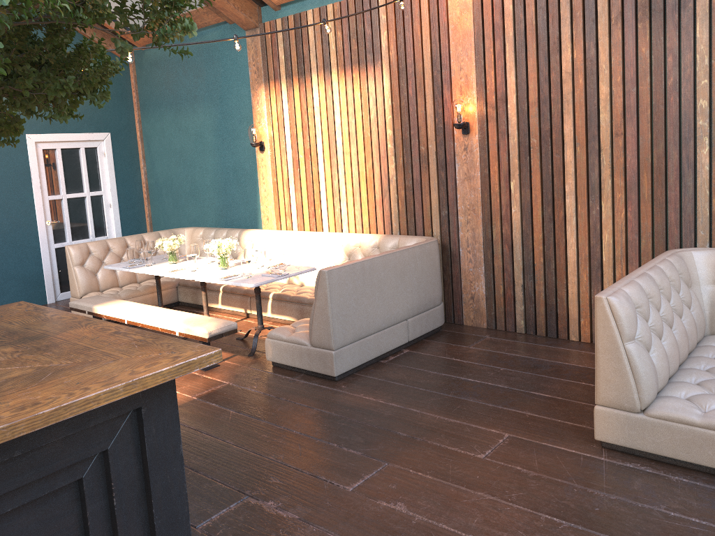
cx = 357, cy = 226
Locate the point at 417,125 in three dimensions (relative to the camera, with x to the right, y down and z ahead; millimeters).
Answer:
(570, -966, 5902)

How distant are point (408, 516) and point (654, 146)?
3.26 metres

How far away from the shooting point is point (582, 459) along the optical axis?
3268 mm

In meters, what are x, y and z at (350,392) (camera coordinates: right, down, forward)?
(-0.05, 1.18, 4.40)

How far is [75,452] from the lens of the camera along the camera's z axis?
206 centimetres

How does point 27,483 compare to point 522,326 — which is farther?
point 522,326

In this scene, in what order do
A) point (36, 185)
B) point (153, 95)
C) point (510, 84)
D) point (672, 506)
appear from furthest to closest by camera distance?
1. point (153, 95)
2. point (36, 185)
3. point (510, 84)
4. point (672, 506)

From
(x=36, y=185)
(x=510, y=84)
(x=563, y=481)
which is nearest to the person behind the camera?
(x=563, y=481)

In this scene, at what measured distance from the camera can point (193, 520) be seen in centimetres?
295

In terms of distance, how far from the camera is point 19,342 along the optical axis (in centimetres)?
259

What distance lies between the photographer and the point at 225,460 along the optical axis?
11.5 feet

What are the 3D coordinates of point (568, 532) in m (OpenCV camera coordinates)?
(0.91, 1.32, 2.67)

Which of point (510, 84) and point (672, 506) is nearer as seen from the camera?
point (672, 506)

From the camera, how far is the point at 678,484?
9.76ft

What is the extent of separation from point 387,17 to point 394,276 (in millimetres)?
2562

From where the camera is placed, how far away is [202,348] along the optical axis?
232 centimetres

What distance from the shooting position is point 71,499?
7.00ft

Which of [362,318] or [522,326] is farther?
[522,326]

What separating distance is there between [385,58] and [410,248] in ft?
6.47

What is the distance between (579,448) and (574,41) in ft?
10.1

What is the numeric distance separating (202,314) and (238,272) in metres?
1.56

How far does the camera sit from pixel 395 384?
14.8 feet

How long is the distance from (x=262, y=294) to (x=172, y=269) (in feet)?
3.15
